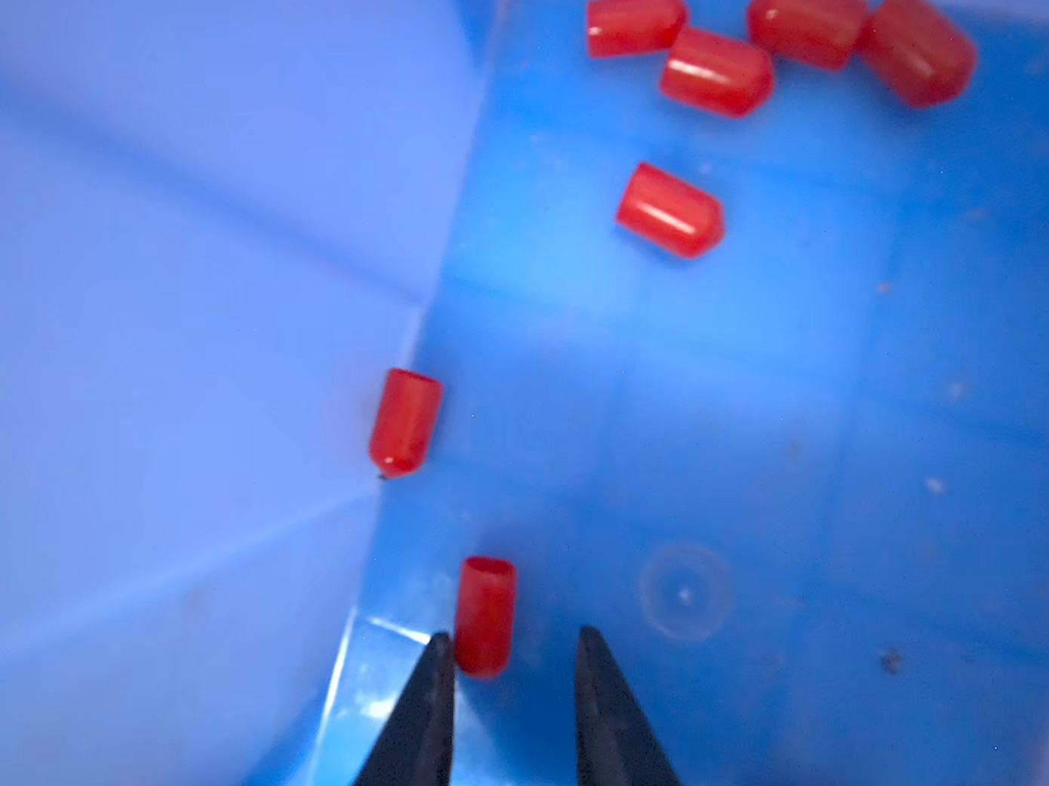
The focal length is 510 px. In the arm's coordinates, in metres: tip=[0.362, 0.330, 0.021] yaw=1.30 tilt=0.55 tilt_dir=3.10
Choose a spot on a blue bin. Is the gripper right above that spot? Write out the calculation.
Blue bin: pixel (928, 330)
Going straight down, the gripper lands at: (526, 645)
Error right in the picture ≈ 0.074 m
Error up in the picture ≈ 0.057 m
Picture right, in the arm's axes = (cos(yaw), sin(yaw)) = (cos(1.30), sin(1.30)) = (0.267, 0.964)
Picture up, in the arm's axes = (-sin(yaw), cos(yaw)) = (-0.964, 0.267)
Move = error right × picture right + error up × picture up = 0.074 × (0.267, 0.964) + 0.057 × (-0.964, 0.267) = (-0.035, 0.087) m
New position = tip + move = (0.362, 0.330) + (-0.035, 0.087) = (0.327, 0.417) m
Distance to move = √((-0.035)² + 0.087²) = 0.094 m
Lined up (within 0.02 m)? 0.094 ≥ 0.02, so no
